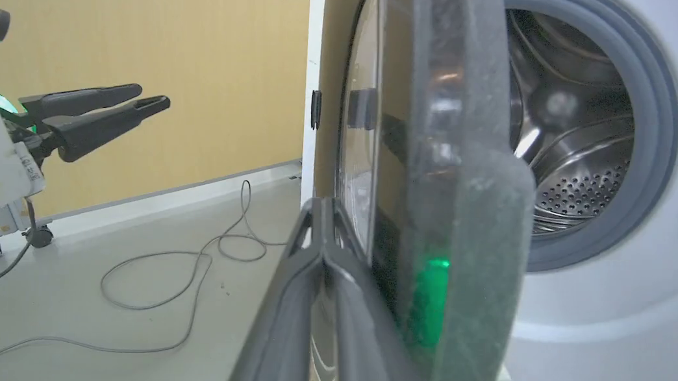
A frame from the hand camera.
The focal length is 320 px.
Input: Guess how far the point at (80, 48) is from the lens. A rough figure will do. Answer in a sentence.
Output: The point at (80, 48) has a depth from the camera of 71 cm.
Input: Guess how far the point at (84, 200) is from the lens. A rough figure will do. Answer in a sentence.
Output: The point at (84, 200) has a depth from the camera of 86 cm.
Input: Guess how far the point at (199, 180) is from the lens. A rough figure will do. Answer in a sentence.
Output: The point at (199, 180) has a depth from the camera of 109 cm.
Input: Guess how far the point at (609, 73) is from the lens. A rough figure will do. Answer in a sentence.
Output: The point at (609, 73) has a depth from the camera of 29 cm.
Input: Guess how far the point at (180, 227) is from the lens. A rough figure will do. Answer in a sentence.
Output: The point at (180, 227) has a depth from the camera of 97 cm.
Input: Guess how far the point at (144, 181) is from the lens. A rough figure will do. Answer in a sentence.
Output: The point at (144, 181) has a depth from the camera of 96 cm.
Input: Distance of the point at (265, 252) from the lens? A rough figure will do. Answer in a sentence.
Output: From where the picture was taken, the point at (265, 252) is about 90 cm away.
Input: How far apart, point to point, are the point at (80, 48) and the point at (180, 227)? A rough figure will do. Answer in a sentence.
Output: The vector from the point at (80, 48) to the point at (180, 227) has a length of 54 cm.
